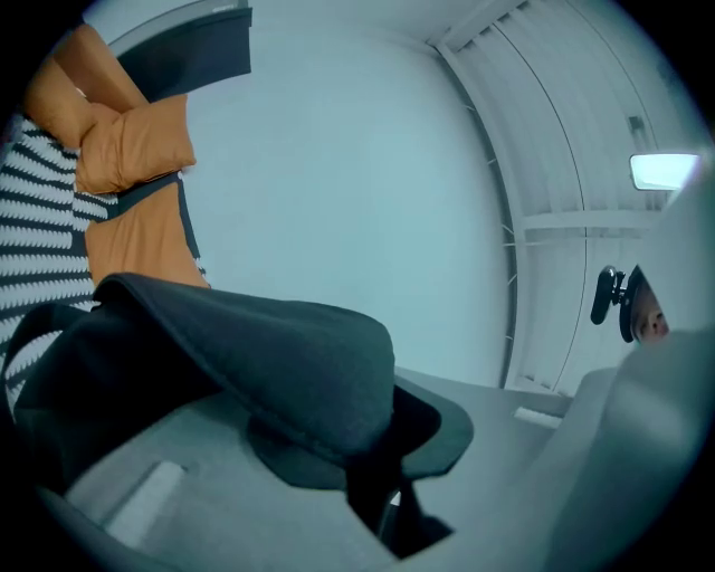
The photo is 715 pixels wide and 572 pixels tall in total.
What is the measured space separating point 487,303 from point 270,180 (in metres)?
1.850

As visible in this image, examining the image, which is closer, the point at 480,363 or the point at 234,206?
the point at 234,206

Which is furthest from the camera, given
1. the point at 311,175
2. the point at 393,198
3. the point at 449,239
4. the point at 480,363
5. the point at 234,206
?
the point at 480,363

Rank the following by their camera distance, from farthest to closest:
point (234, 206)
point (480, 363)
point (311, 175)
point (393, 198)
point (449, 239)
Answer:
point (480, 363)
point (449, 239)
point (393, 198)
point (311, 175)
point (234, 206)

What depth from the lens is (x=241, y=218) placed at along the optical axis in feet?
2.033

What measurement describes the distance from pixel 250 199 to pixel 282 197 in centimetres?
13.9

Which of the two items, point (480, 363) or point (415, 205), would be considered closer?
point (415, 205)

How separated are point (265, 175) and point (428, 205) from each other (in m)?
0.908

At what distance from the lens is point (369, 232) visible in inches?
32.70

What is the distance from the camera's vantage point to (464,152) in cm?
101.4

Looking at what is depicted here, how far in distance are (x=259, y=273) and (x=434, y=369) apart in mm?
1346

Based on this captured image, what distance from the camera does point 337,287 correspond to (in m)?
0.813

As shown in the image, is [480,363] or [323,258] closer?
[323,258]

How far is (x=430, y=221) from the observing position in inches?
37.80

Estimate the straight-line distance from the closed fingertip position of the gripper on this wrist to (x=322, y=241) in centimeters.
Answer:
71.3

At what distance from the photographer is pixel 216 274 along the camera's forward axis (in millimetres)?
609

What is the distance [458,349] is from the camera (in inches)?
49.15

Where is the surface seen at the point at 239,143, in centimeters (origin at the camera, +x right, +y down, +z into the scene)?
(-54.4, -65.3, 55.1)

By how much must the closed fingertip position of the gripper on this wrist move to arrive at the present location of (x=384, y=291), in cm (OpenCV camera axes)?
(14.5, -1.3, 79.7)

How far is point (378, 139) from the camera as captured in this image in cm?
77.3

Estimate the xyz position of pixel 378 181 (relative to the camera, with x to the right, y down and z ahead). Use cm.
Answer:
(11.3, -54.1, 80.9)

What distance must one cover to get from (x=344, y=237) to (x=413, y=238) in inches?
16.33

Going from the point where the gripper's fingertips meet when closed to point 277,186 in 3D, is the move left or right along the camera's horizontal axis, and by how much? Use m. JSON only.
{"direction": "left", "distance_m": 0.362}

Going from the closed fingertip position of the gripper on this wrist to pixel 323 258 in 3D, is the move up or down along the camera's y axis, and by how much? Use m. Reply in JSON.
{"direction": "up", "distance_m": 0.170}

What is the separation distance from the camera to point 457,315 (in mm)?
1170

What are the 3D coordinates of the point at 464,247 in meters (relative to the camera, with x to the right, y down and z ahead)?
(0.787, -0.266, 1.101)

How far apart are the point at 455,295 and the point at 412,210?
682 mm
